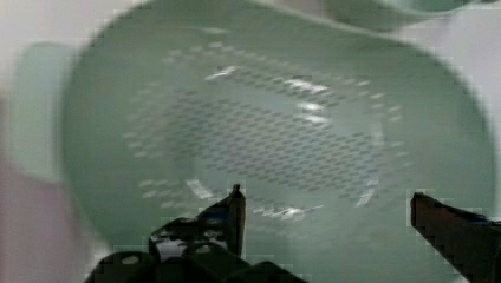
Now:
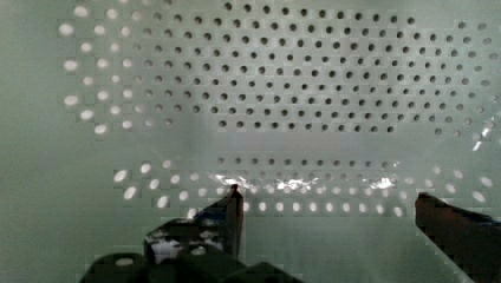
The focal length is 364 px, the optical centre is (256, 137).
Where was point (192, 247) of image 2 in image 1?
on the gripper
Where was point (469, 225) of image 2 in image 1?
on the gripper
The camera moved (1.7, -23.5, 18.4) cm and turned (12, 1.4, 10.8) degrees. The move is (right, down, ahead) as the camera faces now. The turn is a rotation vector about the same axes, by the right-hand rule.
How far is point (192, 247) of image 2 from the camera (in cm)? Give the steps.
In image 1: it moves with the camera, so can't triangulate
Depth ≈ 10.5 cm
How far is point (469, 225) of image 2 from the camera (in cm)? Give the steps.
In image 1: it moves with the camera, so can't triangulate
Depth ≈ 13.0 cm
